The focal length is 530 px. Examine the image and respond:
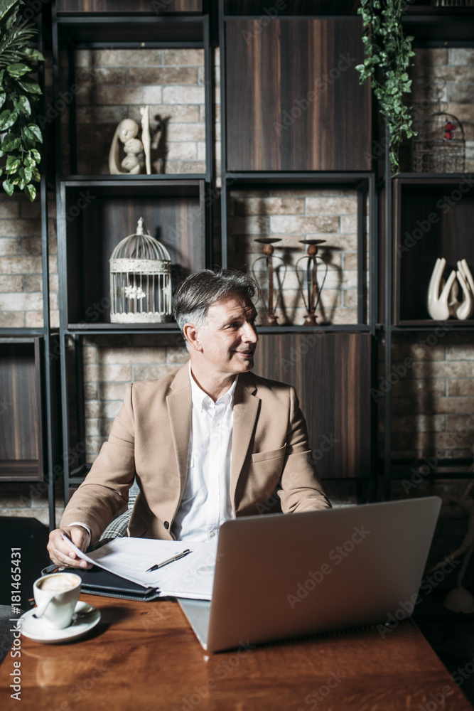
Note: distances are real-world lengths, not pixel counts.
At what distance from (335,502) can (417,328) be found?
99 centimetres

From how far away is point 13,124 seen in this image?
2.16m

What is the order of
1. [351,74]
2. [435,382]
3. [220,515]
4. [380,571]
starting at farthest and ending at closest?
1. [435,382]
2. [351,74]
3. [220,515]
4. [380,571]

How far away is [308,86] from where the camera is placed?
2312mm

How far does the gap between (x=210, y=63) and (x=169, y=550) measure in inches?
84.2

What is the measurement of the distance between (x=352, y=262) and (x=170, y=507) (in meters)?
1.65

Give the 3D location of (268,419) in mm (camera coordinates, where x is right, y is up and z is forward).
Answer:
(98, -197, 1631)

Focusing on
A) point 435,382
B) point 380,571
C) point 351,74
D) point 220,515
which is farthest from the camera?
point 435,382

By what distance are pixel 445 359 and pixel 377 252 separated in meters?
0.69

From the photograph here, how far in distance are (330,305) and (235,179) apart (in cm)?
78

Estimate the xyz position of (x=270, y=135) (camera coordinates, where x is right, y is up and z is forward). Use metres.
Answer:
(0.15, 0.96, 2.32)

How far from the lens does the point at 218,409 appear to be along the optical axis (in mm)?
1657

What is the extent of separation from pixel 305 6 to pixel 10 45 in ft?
4.09

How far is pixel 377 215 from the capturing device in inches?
97.7

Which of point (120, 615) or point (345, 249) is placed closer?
point (120, 615)

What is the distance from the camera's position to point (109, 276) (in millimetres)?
2627

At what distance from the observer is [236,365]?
1635mm

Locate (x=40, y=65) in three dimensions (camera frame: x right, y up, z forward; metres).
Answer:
(-0.86, 1.27, 2.34)

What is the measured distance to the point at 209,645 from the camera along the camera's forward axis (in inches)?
32.5

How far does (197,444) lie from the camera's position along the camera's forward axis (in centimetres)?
161

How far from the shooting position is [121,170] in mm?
2479

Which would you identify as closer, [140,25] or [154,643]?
[154,643]

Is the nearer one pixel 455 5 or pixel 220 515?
pixel 220 515
